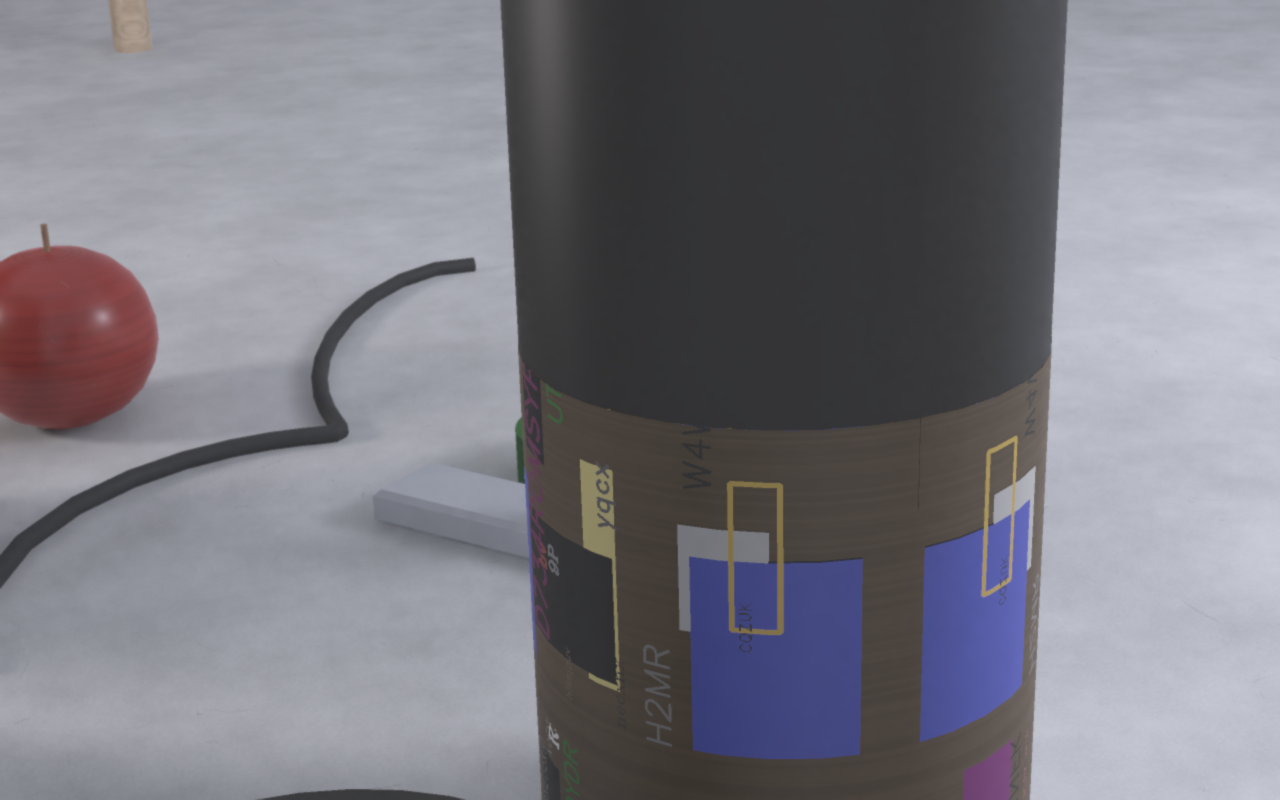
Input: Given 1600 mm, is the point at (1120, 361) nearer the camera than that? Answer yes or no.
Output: Yes.
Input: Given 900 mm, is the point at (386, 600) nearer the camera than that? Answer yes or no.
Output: Yes.
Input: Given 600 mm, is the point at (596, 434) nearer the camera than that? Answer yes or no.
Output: Yes.
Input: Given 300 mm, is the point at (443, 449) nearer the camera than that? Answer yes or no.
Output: No.
